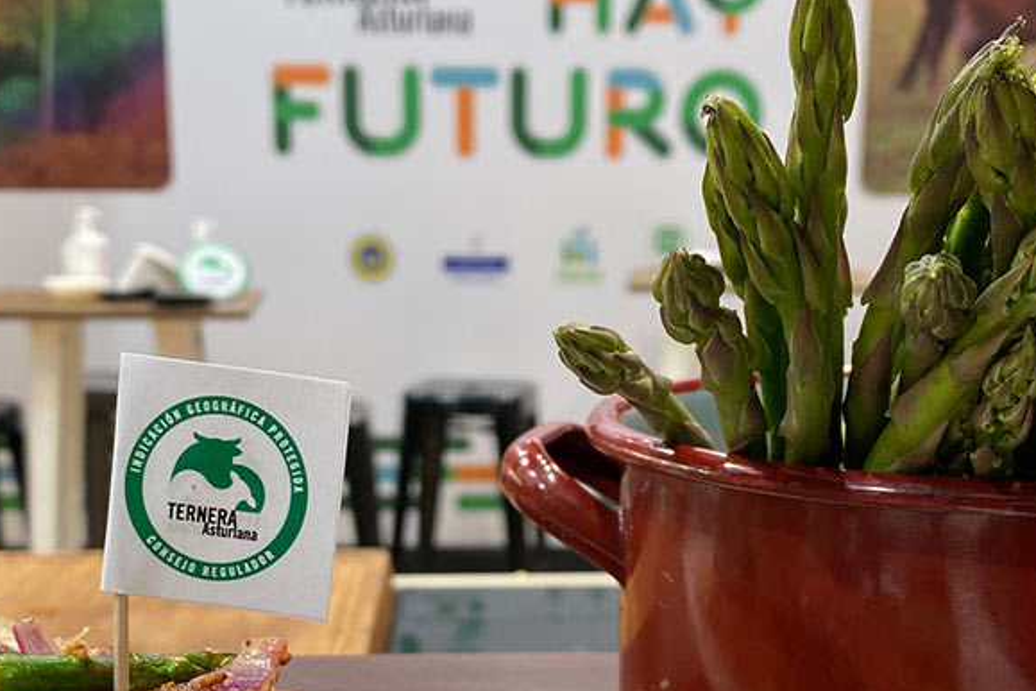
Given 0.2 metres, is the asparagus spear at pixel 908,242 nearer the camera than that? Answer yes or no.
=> no
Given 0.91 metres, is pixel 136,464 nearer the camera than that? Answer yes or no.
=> yes
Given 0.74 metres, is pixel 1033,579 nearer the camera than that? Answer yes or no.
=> yes
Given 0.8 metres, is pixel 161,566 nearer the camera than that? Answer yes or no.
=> yes
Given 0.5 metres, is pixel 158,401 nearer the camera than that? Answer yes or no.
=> yes
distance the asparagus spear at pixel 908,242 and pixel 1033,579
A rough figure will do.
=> roughly 7 centimetres
